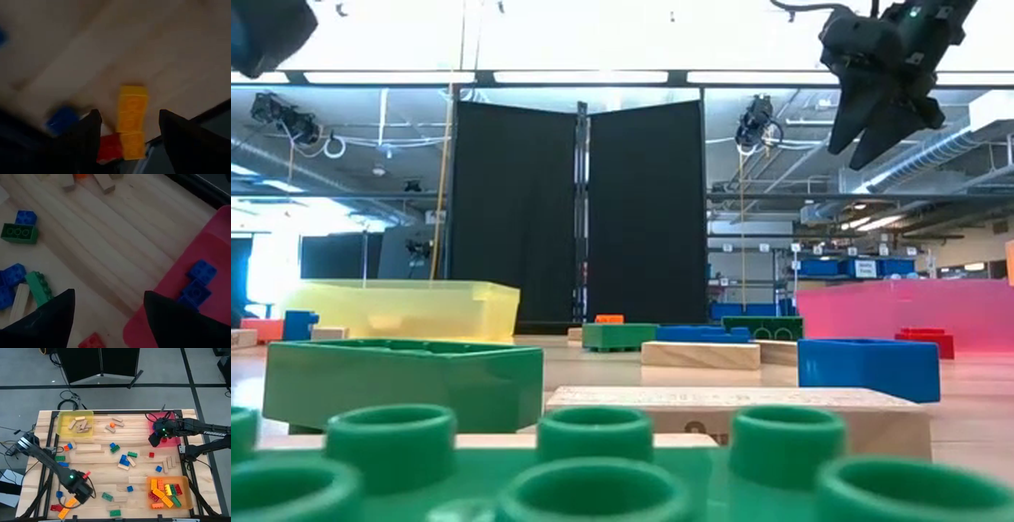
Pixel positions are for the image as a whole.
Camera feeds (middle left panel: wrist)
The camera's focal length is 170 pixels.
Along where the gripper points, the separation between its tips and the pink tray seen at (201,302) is 0.12 m.
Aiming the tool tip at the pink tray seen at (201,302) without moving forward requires 0.15 m to the right and 0.08 m down.
